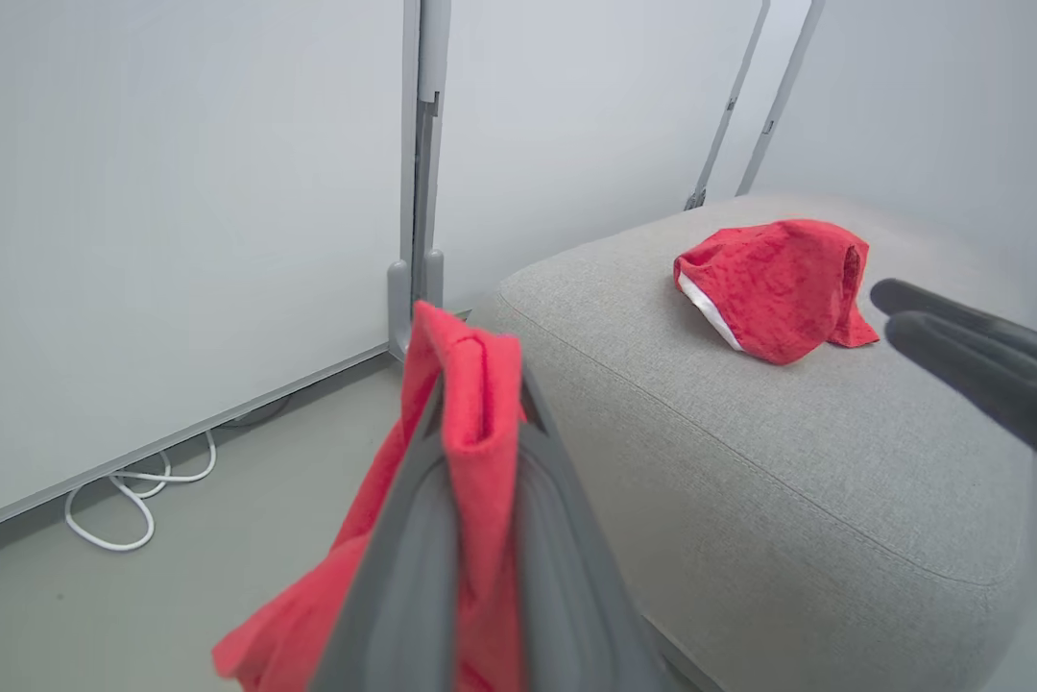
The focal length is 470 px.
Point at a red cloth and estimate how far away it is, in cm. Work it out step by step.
Location: (776, 270)
Edge pixels: (765, 225), (785, 363)
Size in the image = sqrt((785 - 765)^2 + (363 - 225)^2) = 139 px
Physical size ≈ 13.4 cm
Depth = focal length * physical size / size in the image = 470 * 13.4 / 139 = 45.3 cm
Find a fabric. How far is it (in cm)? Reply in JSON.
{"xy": [806, 486], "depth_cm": 35.7}
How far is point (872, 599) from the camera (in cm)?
31.9
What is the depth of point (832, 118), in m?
1.147
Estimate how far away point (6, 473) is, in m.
0.513
